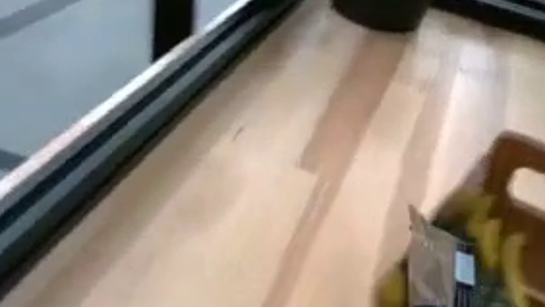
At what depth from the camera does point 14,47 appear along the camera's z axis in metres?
2.327

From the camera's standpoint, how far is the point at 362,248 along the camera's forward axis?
29.8cm

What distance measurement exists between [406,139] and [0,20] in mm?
2370

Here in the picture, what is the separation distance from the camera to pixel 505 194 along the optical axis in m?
0.284

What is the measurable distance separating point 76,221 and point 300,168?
117mm

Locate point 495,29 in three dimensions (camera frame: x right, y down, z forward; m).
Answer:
(0.214, -0.120, 0.591)

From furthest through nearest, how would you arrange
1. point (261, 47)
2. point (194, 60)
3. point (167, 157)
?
point (261, 47), point (194, 60), point (167, 157)

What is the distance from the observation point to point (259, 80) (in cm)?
43.1

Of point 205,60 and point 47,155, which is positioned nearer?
point 47,155

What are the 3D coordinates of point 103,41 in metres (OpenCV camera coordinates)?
(-0.582, -0.388, 2.453)

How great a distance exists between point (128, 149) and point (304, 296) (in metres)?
0.121

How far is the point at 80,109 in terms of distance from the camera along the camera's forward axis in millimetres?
2040

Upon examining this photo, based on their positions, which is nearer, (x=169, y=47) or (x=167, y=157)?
(x=167, y=157)

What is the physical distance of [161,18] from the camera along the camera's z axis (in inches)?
20.26

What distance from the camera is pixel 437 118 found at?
421mm

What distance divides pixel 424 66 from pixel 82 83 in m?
1.827

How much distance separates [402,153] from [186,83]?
13.2 cm

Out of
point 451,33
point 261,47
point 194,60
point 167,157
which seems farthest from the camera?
point 451,33

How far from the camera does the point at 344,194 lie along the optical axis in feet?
1.096

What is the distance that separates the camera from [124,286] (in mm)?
262

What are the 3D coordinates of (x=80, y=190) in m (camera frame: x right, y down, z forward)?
(-0.082, 0.017, 0.294)

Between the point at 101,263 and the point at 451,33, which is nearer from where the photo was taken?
the point at 101,263

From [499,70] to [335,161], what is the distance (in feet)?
0.750
